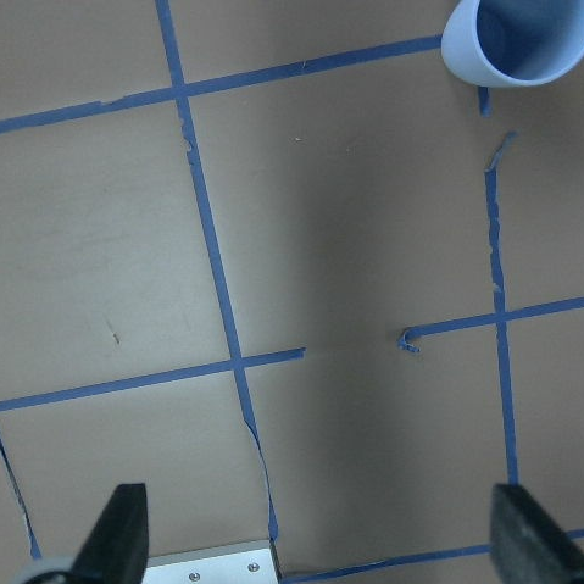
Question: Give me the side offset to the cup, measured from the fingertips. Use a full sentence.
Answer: With respect to the gripper tips, the lateral displacement of the cup is 7 in to the right.

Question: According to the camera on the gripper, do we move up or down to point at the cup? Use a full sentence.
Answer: In the wrist camera frame, the gripper points at the cup by going up.

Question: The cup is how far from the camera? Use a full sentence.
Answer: The distance from the camera to the cup is 18 in.

